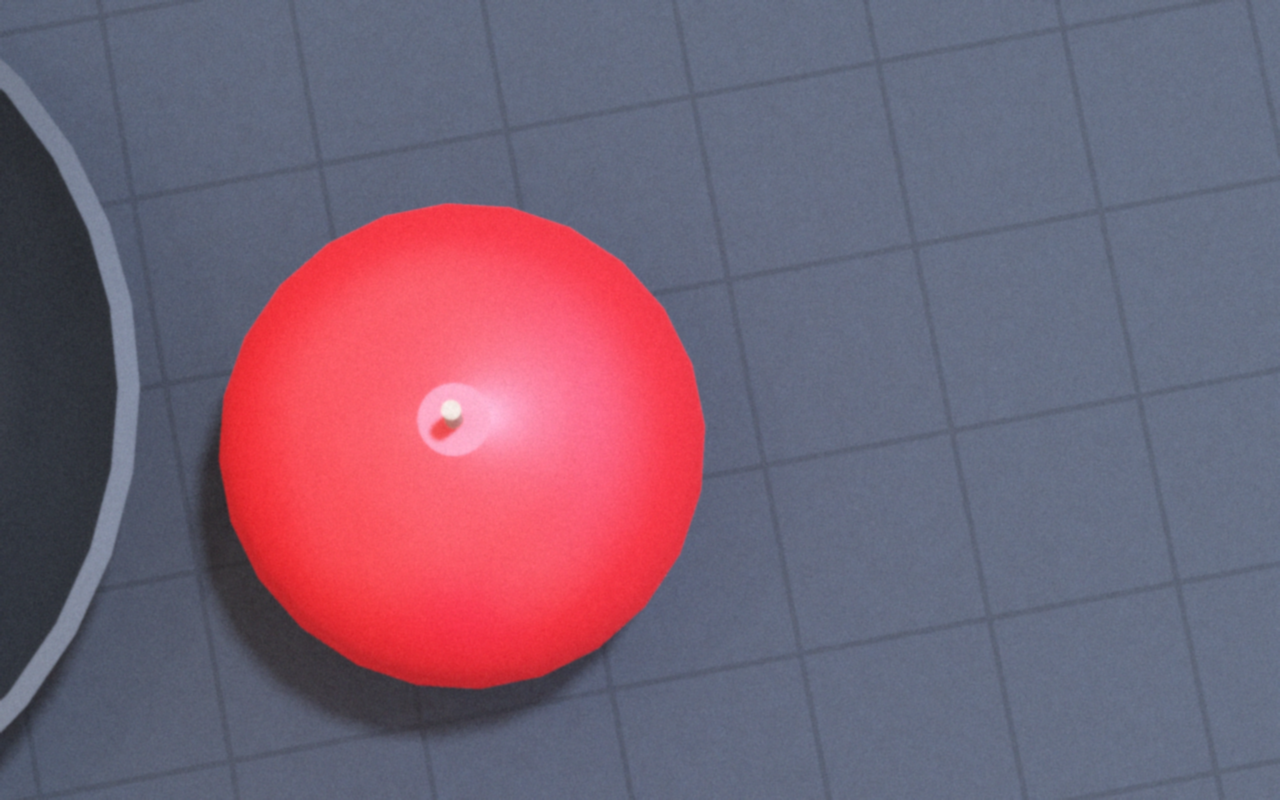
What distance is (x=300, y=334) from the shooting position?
1.624 ft

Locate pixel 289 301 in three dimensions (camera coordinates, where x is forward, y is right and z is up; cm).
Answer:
(50.2, -4.7, 1.3)

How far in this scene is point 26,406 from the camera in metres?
0.53

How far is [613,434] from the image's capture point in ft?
1.61

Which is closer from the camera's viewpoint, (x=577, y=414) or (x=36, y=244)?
(x=577, y=414)

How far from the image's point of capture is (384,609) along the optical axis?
49.2cm

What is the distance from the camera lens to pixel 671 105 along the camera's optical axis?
0.55 meters

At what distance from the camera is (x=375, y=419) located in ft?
1.59

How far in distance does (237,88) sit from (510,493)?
9.9cm

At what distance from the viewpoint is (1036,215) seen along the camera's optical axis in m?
0.55

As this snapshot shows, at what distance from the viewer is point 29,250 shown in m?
0.53

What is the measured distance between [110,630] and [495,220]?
0.09 m

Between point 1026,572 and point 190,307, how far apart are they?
0.13 meters

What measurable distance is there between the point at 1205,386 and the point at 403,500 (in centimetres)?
13.1

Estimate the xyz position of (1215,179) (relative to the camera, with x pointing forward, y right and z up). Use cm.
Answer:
(55.3, 8.5, 3.3)

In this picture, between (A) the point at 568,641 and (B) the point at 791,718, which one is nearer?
(A) the point at 568,641

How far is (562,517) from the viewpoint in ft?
1.60

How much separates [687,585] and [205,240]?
0.09 m

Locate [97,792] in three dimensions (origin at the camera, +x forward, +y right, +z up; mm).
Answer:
(540, -79, -57)

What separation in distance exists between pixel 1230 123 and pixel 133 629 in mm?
178

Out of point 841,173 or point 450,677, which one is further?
point 841,173
